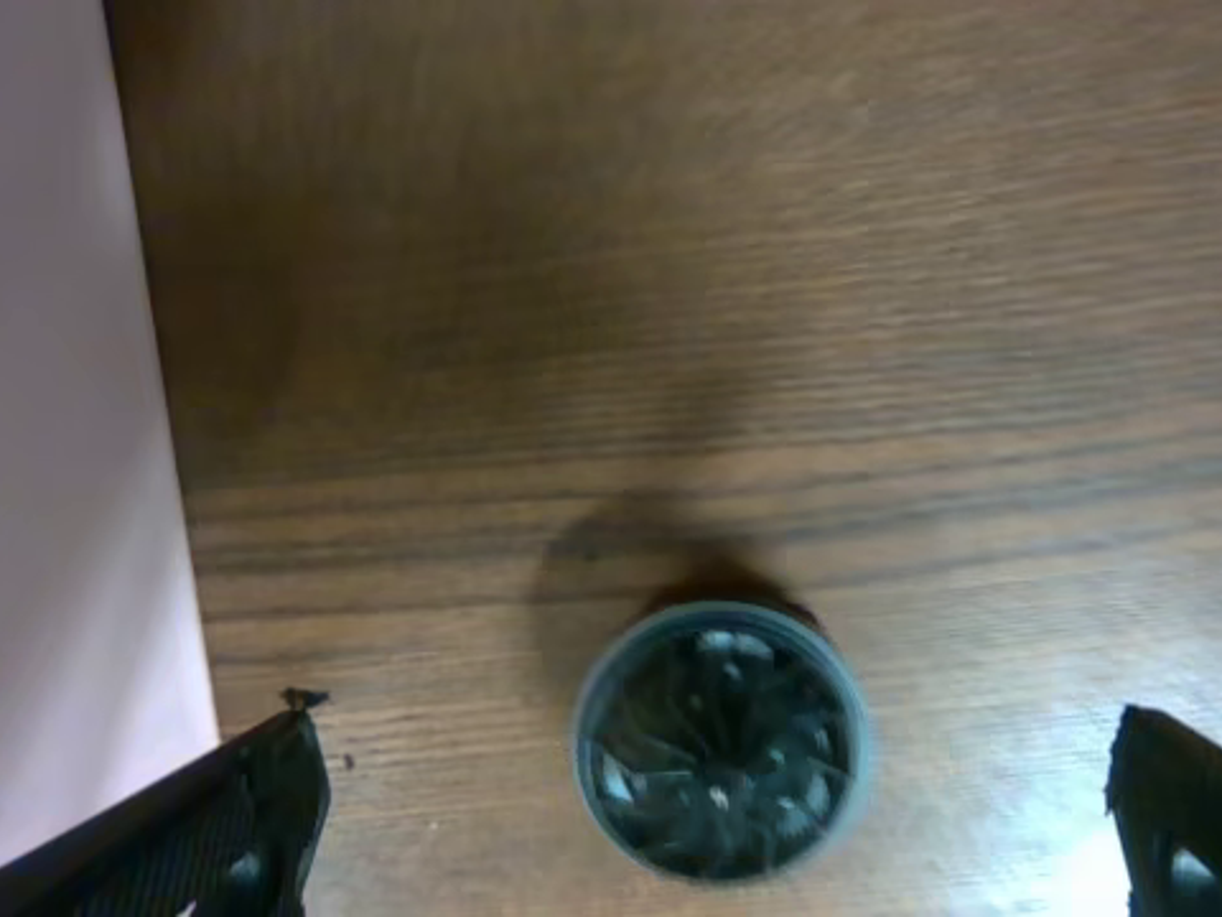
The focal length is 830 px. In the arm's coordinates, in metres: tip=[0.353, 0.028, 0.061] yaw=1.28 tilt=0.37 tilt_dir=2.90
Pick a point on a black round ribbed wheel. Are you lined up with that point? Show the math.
Black round ribbed wheel: at (719, 717)
Going straight down, the gripper lands at: (703, 642)
Offset right in the image ≈ 0.003 m
Offset up in the image ≈ -0.013 m
Image right, in the arm's axes = (cos(yaw), sin(yaw)) = (cos(1.28), sin(1.28)) = (0.287, 0.958)
Image up, in the arm's axes = (-sin(yaw), cos(yaw)) = (-0.958, 0.287)
Move = offset right × image right + offset up × image up = 0.003 × (0.287, 0.958) + (-0.013) × (-0.958, 0.287) = (0.013, -0.001) m
Target = tip + move = (0.353, 0.028) + (0.013, -0.001) = (0.366, 0.027) m
Length of the move = √(0.013² + (-0.001)²) = 0.013 m
Lined up (within 0.02 m)? 0.013 < 0.02, so yes
